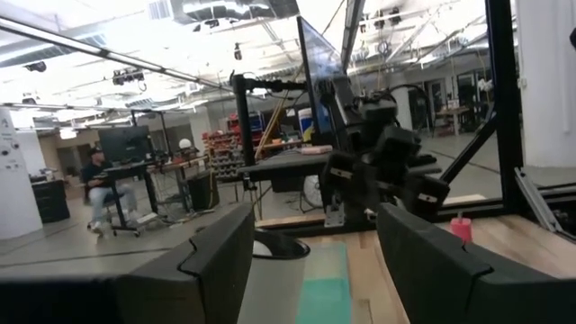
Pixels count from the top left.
point (70, 82) camera range: 4.5 m
camera-to-point (94, 121) distance: 4.7 m
depth at point (53, 146): 4.5 m
